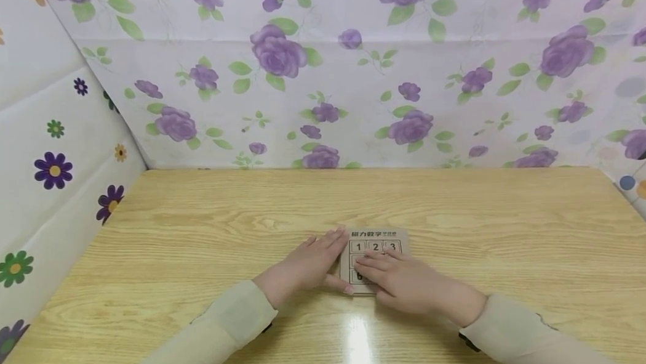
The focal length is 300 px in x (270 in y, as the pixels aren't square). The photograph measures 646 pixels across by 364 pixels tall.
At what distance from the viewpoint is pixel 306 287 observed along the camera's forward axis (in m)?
0.401

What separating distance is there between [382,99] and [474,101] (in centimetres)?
16.5

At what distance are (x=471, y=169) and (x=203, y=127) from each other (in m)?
0.569

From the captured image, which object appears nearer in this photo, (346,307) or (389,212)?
(346,307)

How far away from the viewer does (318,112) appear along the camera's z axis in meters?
0.562

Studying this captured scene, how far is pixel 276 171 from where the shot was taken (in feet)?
2.217

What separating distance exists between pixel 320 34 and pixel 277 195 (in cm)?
33.0

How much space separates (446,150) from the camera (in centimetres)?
62.2

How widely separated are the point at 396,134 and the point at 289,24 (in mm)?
281

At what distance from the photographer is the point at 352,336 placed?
15.93 inches

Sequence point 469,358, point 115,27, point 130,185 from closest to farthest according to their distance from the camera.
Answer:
point 469,358
point 115,27
point 130,185

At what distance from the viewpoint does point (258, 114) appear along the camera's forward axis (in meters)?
0.572

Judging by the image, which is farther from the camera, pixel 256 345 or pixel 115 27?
pixel 115 27

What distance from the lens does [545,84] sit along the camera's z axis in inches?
20.35

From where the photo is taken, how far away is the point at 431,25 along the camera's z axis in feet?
1.471

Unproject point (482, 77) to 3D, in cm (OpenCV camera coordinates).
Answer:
(26.7, -19.3, 50.4)

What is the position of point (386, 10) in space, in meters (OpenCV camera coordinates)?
(0.090, -0.267, 0.435)

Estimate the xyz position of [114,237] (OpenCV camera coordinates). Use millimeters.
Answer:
(-379, 113, 563)

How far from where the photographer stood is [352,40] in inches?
18.34

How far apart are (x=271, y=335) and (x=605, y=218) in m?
0.633

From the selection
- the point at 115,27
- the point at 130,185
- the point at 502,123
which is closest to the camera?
the point at 115,27

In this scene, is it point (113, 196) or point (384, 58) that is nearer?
point (384, 58)

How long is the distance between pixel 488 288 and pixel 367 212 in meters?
0.243
